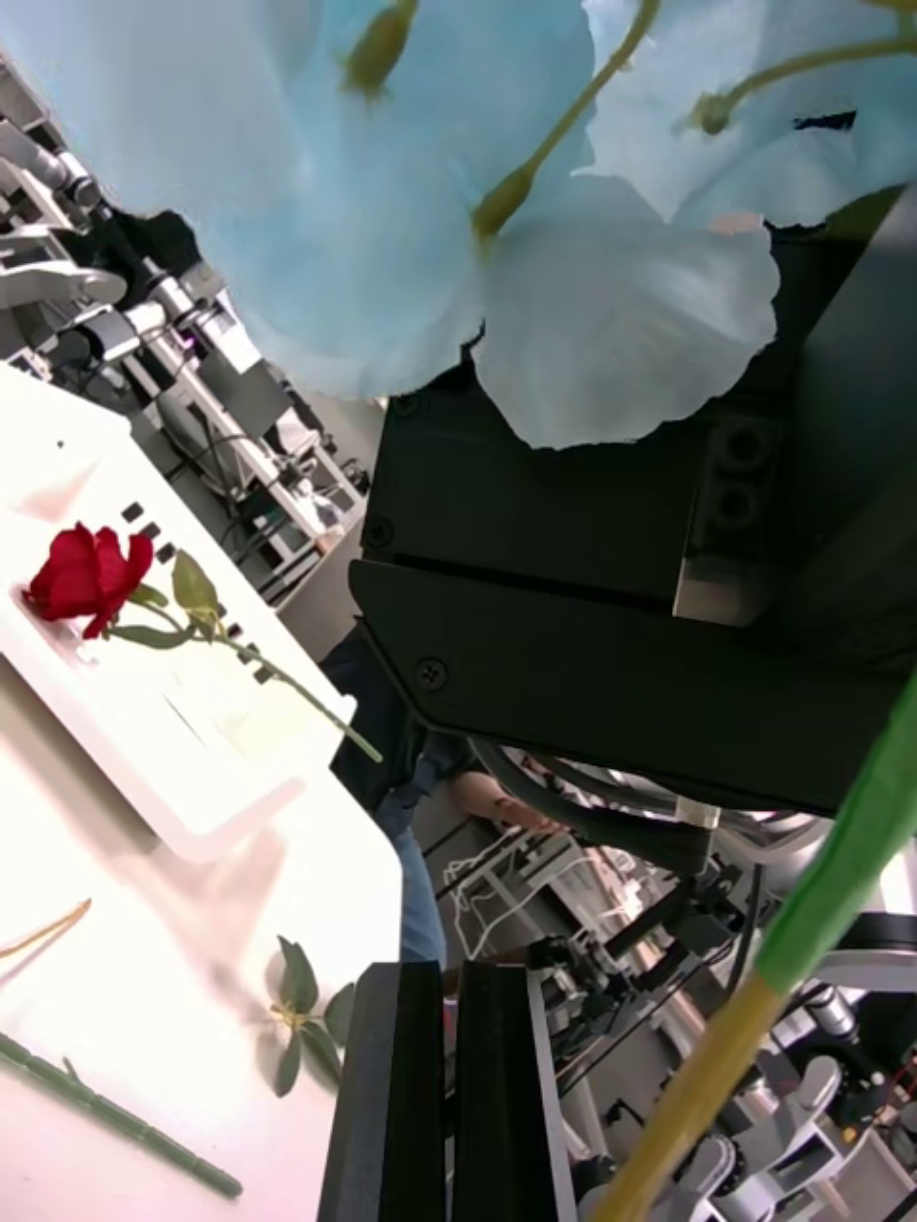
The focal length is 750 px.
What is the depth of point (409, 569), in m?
0.093
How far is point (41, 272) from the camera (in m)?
1.730
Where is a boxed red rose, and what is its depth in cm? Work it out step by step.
Pixel: (86, 571)
Edge pixels: (62, 620), (113, 533)
Span in the image = √((113 - 62)² + (620 - 533)²) = 101 px
True span ≈ 7.5 cm
Distance from the camera = focal length × true span / span in the image = 750 × 7.5 / 101 = 55.7 cm
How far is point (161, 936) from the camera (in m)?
0.447
